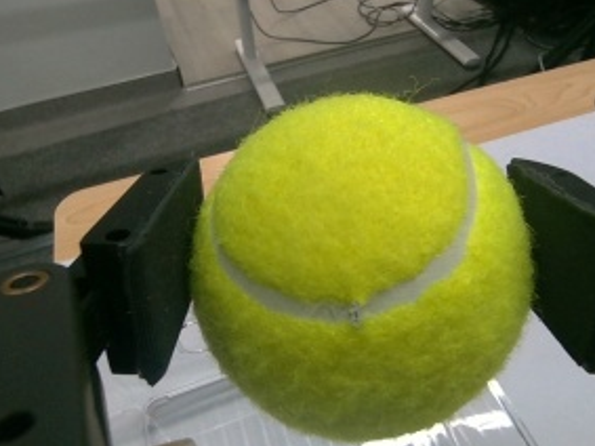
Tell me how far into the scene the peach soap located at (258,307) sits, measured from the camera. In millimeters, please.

Peach soap not found.

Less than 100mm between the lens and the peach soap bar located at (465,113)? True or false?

Not in the image.

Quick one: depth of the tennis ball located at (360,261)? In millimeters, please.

About 75mm.

